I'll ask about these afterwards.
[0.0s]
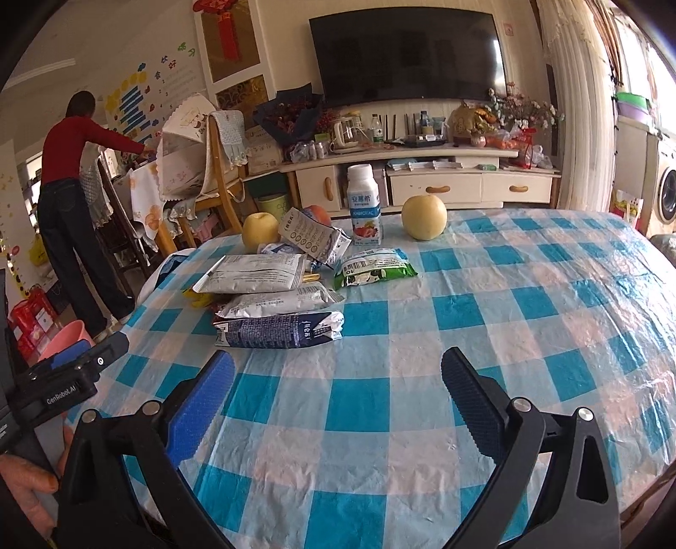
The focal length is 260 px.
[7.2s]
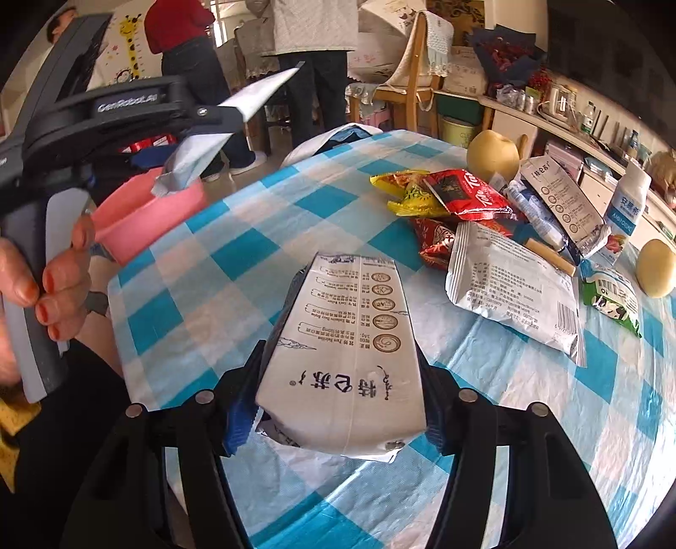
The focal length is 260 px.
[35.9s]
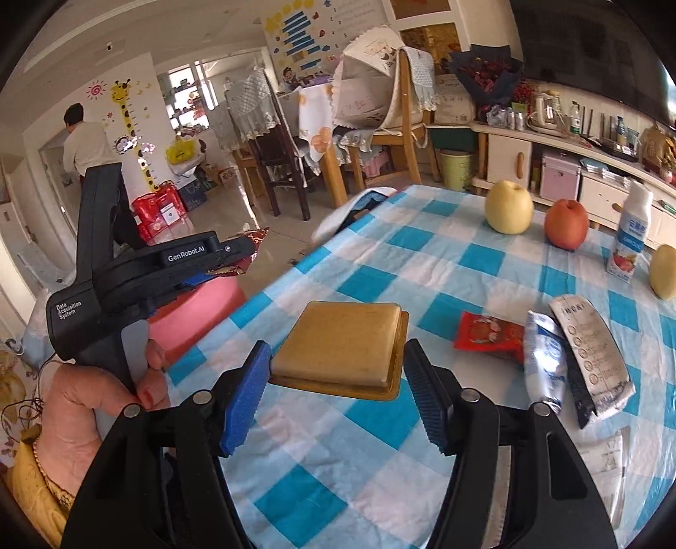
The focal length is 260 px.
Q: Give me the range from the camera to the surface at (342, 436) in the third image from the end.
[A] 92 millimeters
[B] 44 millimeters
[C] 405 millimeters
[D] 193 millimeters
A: D
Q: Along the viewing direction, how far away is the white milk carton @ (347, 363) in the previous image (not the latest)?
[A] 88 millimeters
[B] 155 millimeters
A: A
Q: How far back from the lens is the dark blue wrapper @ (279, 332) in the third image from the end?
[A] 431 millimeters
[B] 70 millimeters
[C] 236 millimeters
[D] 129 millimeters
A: C
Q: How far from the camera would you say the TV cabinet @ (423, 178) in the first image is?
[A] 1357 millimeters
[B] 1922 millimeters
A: A
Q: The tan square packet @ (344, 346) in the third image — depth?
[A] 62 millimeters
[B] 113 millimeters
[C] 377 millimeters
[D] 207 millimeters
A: B
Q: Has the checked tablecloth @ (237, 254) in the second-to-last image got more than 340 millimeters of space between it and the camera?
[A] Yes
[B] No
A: B
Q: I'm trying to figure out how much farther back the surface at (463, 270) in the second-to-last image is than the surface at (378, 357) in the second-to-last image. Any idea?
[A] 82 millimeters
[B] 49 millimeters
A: A
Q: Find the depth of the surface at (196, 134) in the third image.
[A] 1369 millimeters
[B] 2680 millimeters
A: B
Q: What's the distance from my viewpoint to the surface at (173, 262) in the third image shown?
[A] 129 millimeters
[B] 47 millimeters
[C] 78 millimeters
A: A
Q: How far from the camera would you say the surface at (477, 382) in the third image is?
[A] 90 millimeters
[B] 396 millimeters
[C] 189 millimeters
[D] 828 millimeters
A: C
